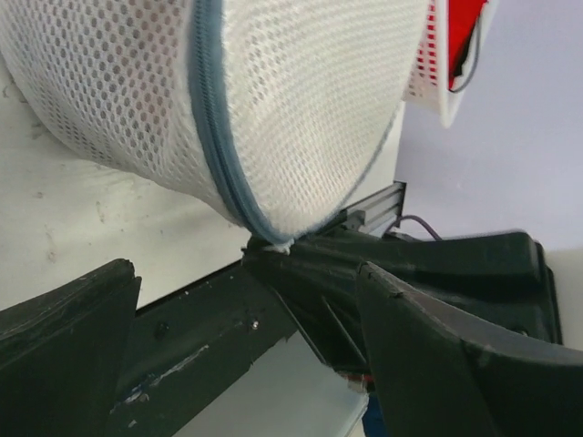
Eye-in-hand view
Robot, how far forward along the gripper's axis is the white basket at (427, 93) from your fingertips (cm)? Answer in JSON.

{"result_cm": 33.2}

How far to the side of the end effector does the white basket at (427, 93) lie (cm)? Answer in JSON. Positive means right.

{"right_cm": 20.2}

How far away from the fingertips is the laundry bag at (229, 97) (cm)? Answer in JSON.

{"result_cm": 6.3}

